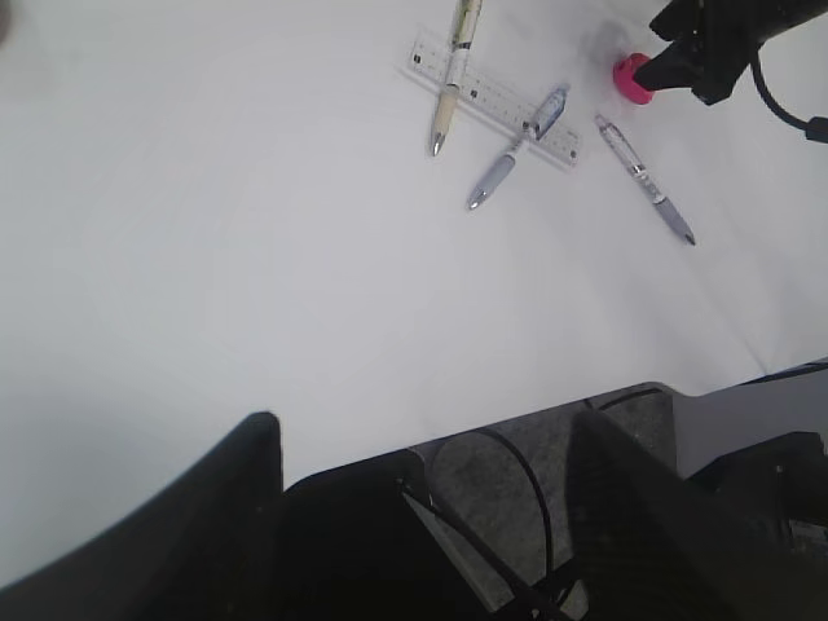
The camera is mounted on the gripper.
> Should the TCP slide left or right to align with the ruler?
right
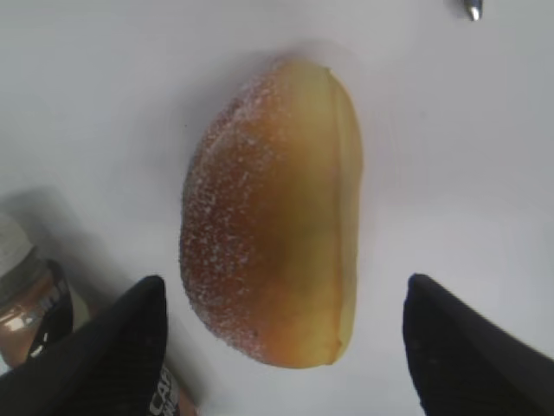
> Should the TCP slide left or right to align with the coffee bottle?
left
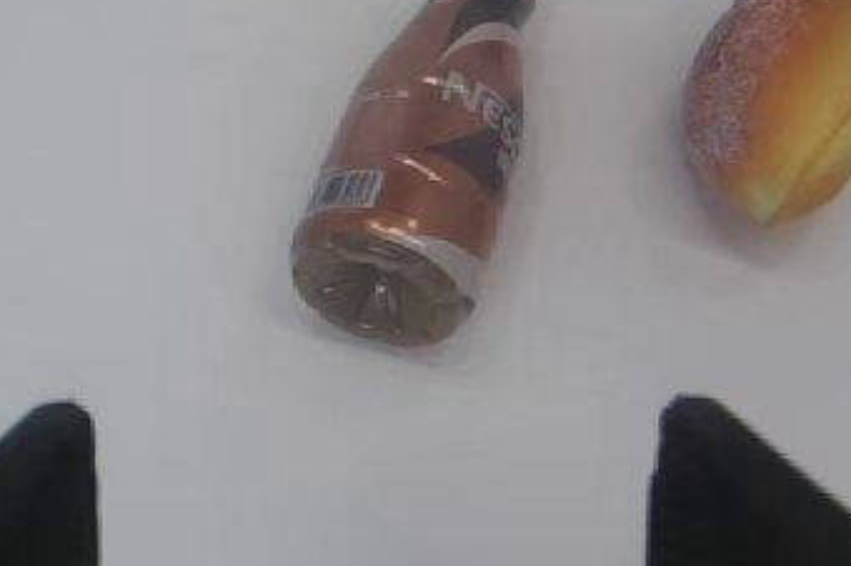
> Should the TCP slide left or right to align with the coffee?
right
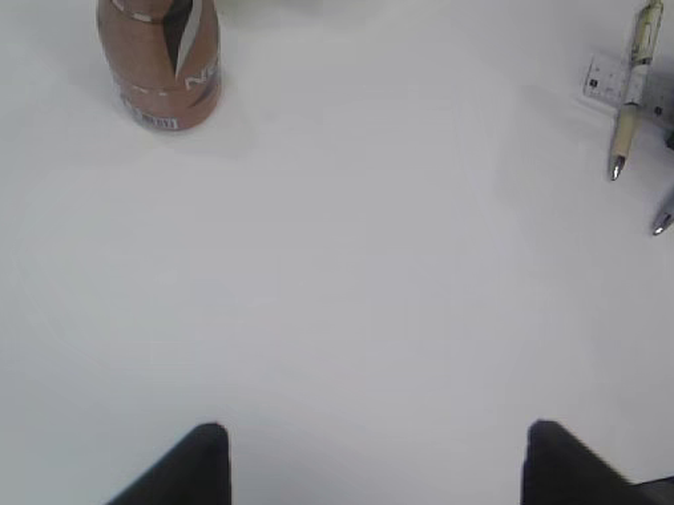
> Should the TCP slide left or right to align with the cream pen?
right
